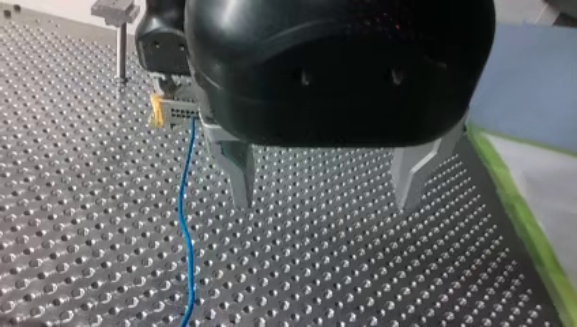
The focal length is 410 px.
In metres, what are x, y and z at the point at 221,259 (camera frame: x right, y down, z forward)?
(-0.065, 0.080, 0.382)

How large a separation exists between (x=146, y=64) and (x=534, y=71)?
3.301 ft

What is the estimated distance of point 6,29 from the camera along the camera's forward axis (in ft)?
1.996

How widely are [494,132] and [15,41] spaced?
0.811 meters

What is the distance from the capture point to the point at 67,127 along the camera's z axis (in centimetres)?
46.7

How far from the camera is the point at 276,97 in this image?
8.3 centimetres

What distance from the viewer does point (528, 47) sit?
3.529 feet

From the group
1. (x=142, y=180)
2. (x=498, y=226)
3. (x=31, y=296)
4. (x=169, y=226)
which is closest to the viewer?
(x=31, y=296)

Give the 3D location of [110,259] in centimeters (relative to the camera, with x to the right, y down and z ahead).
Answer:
(-15.1, 7.3, 34.8)

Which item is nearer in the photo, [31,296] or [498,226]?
[31,296]

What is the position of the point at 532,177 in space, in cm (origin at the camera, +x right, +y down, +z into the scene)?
(39.2, 0.8, 67.7)

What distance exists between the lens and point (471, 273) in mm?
452

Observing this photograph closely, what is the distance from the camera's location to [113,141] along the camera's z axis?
472 millimetres

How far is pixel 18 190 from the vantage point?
38.0cm

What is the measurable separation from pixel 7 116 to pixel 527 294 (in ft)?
1.960

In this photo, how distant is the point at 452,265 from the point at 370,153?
0.203 m

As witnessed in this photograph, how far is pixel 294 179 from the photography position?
0.502 meters

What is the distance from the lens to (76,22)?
0.682 metres

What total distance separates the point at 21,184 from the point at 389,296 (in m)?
0.361

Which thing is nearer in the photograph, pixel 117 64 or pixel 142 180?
pixel 142 180

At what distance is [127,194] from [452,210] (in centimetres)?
39.4

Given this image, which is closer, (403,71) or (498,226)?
(403,71)

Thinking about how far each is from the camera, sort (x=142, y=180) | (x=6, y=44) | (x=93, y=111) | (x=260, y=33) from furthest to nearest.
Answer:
(x=6, y=44), (x=93, y=111), (x=142, y=180), (x=260, y=33)
